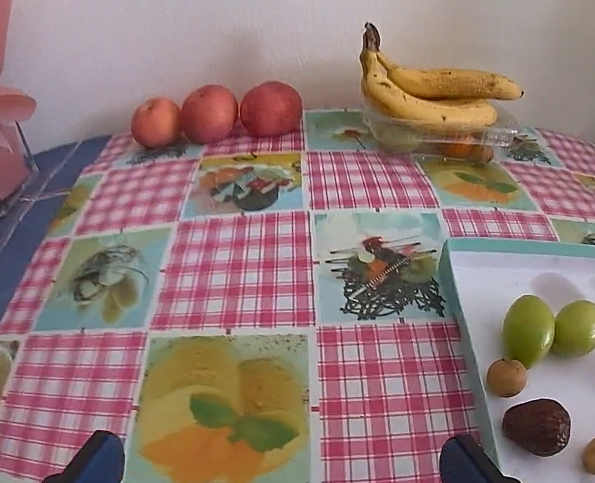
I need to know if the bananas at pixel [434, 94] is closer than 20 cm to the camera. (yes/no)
No.

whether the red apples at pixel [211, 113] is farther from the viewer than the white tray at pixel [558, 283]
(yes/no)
Yes.

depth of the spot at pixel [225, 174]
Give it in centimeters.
Roughly 40.2 cm.

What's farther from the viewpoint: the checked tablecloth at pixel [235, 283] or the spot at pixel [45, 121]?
Looks like the spot at pixel [45, 121].

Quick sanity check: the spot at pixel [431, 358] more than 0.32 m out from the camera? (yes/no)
No.

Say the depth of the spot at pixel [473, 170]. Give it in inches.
The spot at pixel [473, 170] sits about 15.9 in away.

